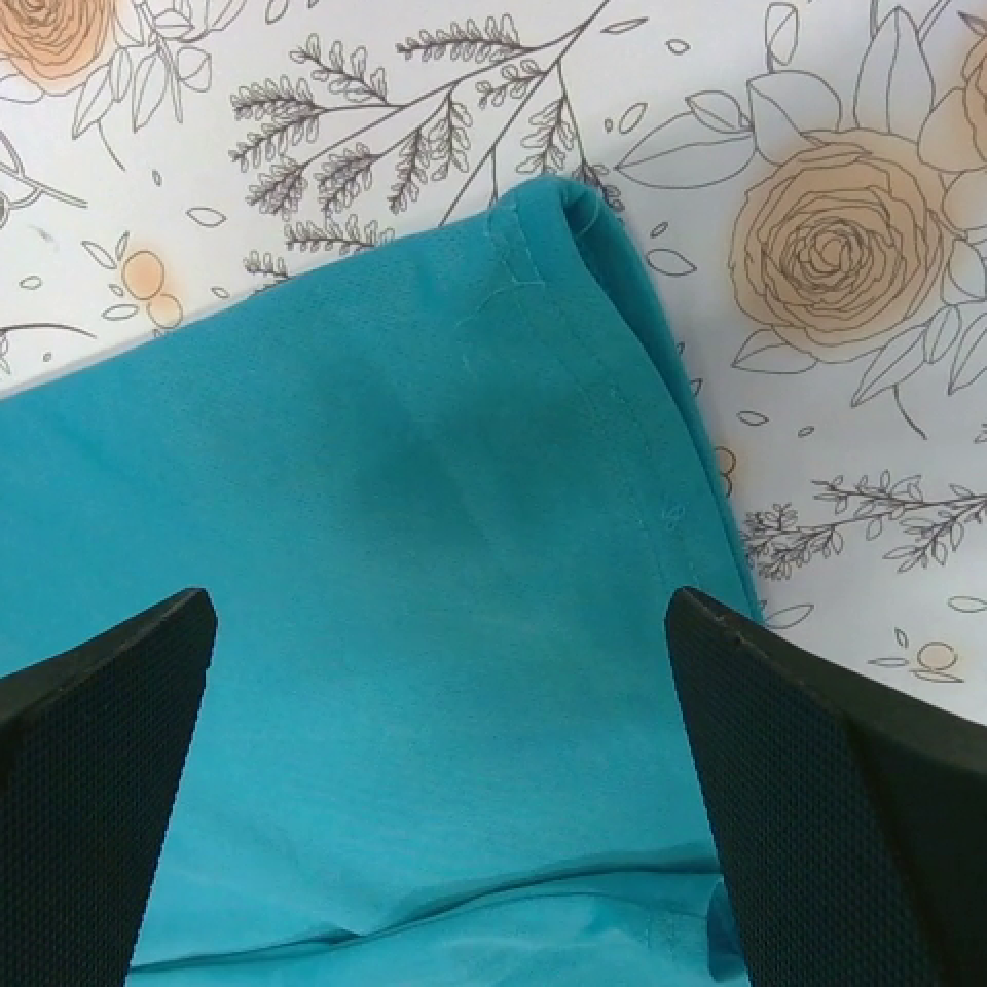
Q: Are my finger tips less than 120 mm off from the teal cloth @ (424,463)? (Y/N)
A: Y
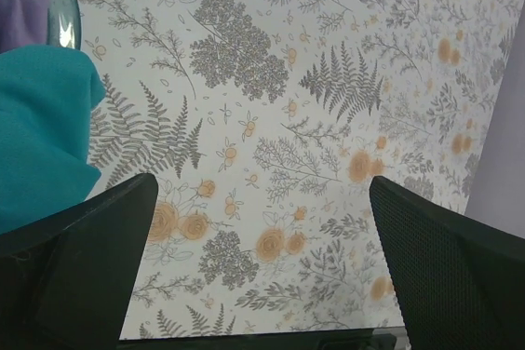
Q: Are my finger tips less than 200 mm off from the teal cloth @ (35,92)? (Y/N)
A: Y
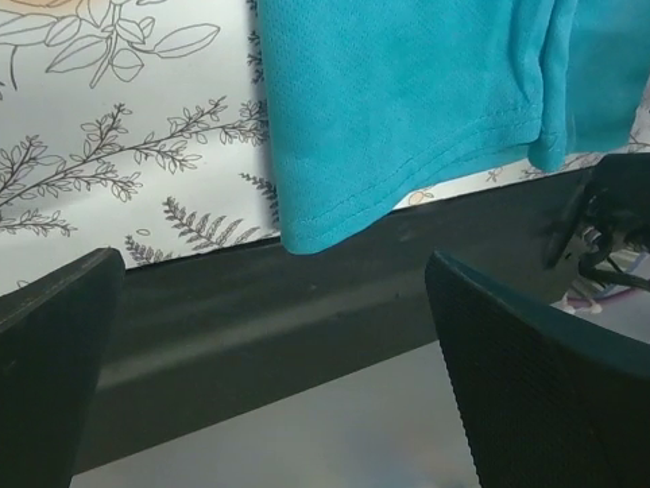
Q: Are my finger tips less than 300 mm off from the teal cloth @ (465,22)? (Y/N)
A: Y
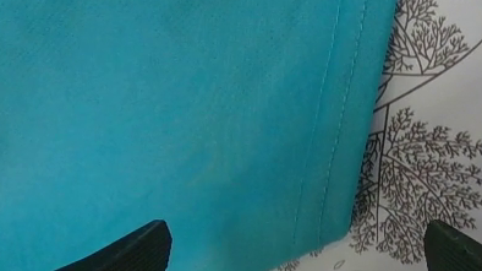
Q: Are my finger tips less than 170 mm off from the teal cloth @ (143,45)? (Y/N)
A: Y
